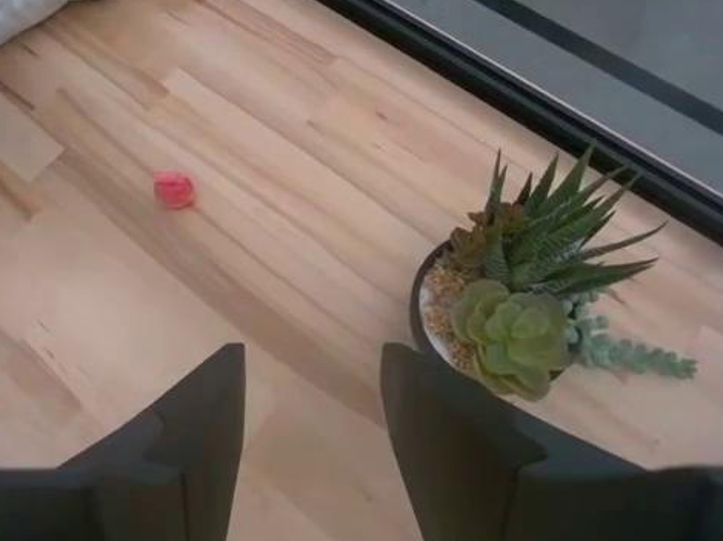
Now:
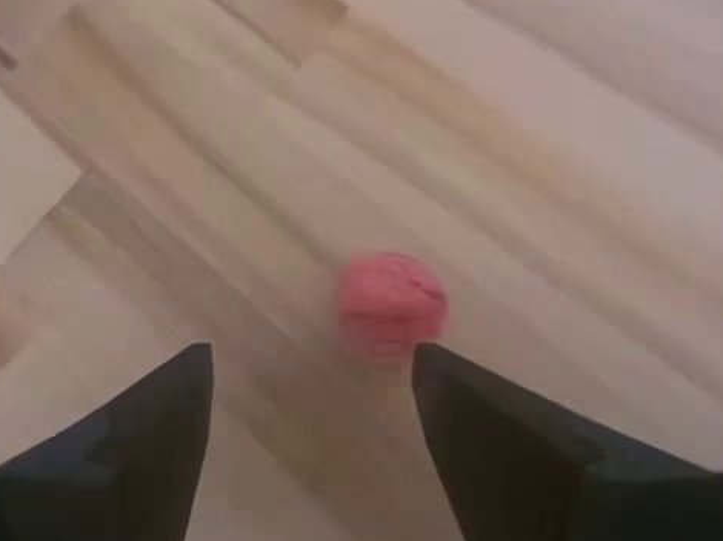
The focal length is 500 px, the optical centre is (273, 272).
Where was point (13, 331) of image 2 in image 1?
[34, 206]
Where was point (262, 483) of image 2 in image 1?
[130, 249]
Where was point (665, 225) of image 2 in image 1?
[268, 162]
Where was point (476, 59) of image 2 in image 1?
[212, 109]
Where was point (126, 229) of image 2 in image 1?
[82, 168]
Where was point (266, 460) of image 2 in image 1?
[132, 242]
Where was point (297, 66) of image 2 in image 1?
[149, 111]
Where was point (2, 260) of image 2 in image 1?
[30, 181]
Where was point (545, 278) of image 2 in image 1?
[229, 180]
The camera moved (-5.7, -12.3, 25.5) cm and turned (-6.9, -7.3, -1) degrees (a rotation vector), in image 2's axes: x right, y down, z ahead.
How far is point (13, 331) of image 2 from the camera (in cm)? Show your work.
In image 1: (34, 206)
Lens distortion: small
With the camera's turn undone = (34, 206) rotated by (6.9, 7.3, 1) degrees = (105, 145)
Disparity in y = 145 - 331 = -186 px
Pixels from centre = 145 - 272 = -127 px
Depth = (focal length * move down - pixels from centre * move ahead) / disparity = (500 * (-12.3) - (-127) * 25.5) / (-186) = (-6150 - (-3238.5)) / (-186) = -2911.5 / (-186) = 15.7 cm
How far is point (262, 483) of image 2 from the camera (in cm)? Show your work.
In image 1: (130, 249)
Lens distortion: small
With the camera's turn undone = (130, 249) rotated by (6.9, 7.3, 1) degrees = (196, 188)
Disparity in y = 188 - 483 = -295 px
Pixels from centre = 188 - 272 = -84 px
Depth = (focal length * move down - pixels from centre * move ahead) / disparity = (500 * (-12.3) - (-84) * 25.5) / (-295) = (-6150 - (-2142)) / (-295) = -4008 / (-295) = 13.6 cm
